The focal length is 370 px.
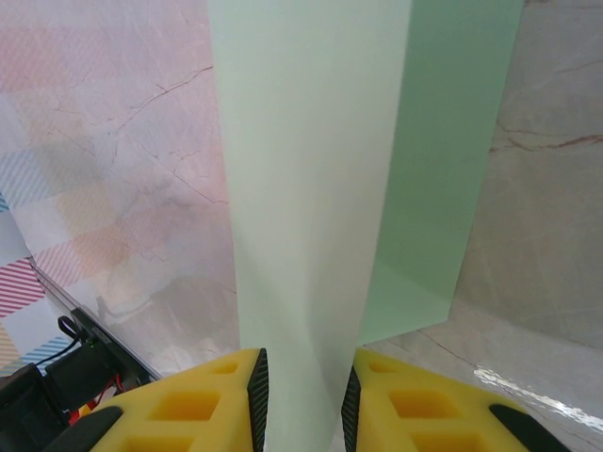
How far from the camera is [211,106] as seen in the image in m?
0.141

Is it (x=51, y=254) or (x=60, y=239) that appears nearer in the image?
(x=60, y=239)

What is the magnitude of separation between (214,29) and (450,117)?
0.276ft

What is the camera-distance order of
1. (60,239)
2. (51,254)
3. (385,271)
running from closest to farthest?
(385,271) < (60,239) < (51,254)

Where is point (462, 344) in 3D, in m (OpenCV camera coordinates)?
(0.049, 0.035, 0.109)

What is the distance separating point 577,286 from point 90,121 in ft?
0.808

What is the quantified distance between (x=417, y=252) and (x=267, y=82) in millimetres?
63

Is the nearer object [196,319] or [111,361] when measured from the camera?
[196,319]

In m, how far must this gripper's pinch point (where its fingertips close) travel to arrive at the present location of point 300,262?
0.034

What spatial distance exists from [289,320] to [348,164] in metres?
0.067

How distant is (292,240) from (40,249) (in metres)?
0.531

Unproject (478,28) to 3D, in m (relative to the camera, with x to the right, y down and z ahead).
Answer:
(0.035, -0.038, 0.070)

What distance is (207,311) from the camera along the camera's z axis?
22.1 centimetres

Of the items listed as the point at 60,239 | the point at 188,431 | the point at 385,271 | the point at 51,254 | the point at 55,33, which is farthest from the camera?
the point at 51,254

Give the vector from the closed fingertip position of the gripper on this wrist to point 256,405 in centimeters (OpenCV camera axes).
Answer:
(-1.0, 0.4, -1.3)

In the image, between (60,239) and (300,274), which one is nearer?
(300,274)

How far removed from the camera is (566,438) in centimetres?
9.8

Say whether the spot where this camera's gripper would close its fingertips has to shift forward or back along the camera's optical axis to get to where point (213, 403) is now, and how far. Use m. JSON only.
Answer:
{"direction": "back", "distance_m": 0.024}

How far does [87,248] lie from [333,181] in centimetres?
32.6

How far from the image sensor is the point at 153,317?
298 millimetres

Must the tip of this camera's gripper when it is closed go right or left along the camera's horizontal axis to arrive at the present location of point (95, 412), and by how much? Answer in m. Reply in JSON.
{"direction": "left", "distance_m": 0.035}

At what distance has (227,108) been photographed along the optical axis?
127 millimetres

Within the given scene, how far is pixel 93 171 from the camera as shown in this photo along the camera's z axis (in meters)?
0.253

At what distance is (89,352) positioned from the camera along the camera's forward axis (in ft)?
1.417

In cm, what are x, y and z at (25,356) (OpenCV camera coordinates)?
(-49.0, 23.3, 66.3)

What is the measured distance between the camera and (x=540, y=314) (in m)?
0.090

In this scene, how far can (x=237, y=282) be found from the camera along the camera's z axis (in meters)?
0.161
